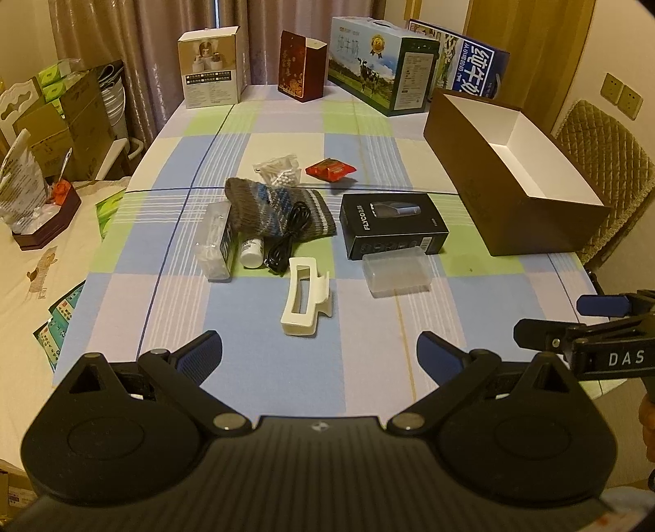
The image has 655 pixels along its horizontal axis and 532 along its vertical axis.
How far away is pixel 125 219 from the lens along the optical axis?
408 mm

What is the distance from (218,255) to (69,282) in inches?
25.34

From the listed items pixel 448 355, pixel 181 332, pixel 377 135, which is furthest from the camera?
pixel 377 135

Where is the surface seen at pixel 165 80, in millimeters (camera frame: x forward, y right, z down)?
(1283, -837, -975)

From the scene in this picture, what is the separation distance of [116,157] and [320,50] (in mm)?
1067

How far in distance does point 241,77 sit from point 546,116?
105.2 cm

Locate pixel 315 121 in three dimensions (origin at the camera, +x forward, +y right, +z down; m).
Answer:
(0.610, -0.012, -0.299)

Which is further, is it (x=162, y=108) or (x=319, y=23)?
(x=162, y=108)

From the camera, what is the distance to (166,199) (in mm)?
437

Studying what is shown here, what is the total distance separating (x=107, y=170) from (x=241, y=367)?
120.0cm

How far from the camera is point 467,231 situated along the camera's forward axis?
436 millimetres

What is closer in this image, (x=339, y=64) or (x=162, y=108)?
(x=339, y=64)

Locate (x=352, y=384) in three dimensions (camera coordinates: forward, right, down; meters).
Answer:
(0.285, 0.031, 0.123)

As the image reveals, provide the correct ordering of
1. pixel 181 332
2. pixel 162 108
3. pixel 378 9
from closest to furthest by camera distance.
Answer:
pixel 181 332 < pixel 378 9 < pixel 162 108

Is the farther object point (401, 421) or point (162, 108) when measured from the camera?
point (162, 108)

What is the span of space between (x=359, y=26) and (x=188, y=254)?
0.643 metres

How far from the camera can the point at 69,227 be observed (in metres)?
0.741

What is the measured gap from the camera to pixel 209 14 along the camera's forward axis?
1.038 meters

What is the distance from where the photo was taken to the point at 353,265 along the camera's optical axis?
38.1 centimetres

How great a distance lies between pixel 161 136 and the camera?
55.3cm

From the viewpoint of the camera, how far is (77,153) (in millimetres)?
829

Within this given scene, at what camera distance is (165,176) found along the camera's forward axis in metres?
0.471

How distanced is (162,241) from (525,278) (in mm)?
528
